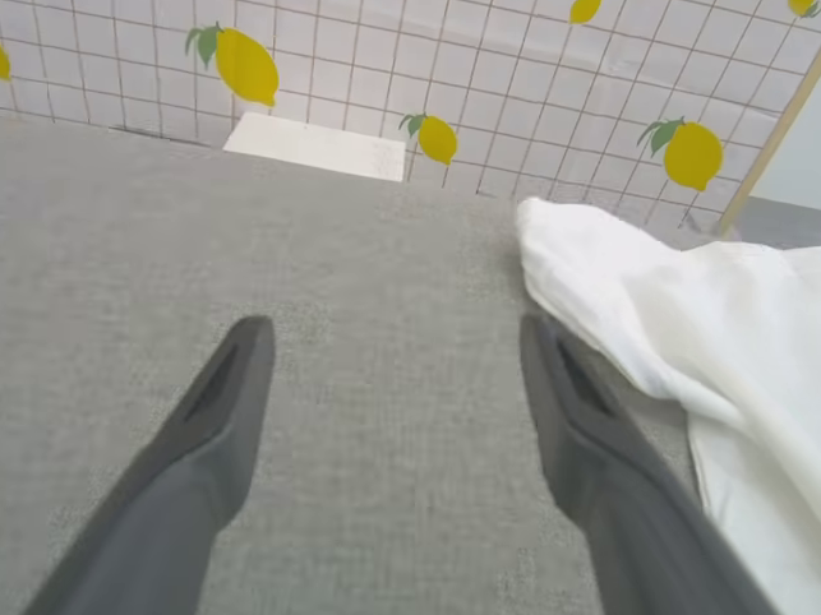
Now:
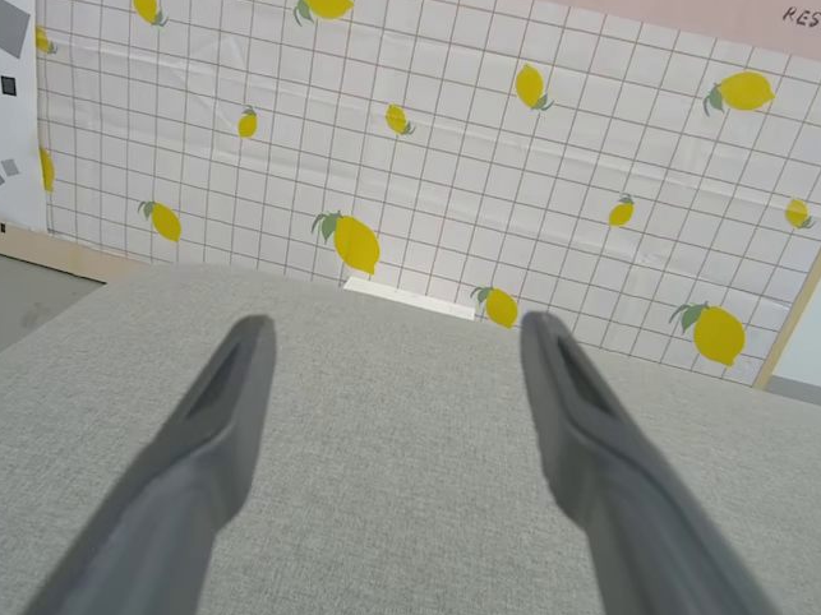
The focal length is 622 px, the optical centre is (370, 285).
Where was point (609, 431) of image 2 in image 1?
on the gripper
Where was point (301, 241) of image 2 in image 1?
[174, 68]
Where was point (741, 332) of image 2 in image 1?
[719, 151]
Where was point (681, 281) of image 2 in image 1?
[654, 92]
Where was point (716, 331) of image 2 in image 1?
[691, 151]
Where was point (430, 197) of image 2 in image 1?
out of view
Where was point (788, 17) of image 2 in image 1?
out of view
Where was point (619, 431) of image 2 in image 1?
on the gripper
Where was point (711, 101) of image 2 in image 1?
out of view
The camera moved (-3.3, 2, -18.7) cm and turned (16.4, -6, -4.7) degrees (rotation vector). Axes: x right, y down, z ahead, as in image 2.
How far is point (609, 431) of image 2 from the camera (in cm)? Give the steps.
Match in image 1: it moves with the camera, so can't triangulate
Depth ≈ 7.8 cm
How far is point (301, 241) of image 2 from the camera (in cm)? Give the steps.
Match in image 1: (174, 68)
Lens distortion: small
With the camera's turn undone = (174, 68) rotated by (-16.4, 6, 4.7) degrees = (263, 246)
Parallax in x = 263 - 301 = -38 px
Pixels from centre = 263 - 370 = -107 px
Depth = (focal length * move right - pixels from centre * move ahead) / parallax = (622 * (-3.3) - (-107) * (-18.7)) / (-38) = (-2052.6 - 2000.9) / (-38) = -4053.5 / (-38) = 106.7 cm
